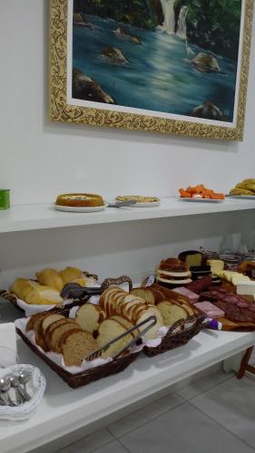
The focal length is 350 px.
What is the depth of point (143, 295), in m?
1.065
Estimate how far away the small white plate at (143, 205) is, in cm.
116.6
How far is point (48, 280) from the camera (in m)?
1.086
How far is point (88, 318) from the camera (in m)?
0.899
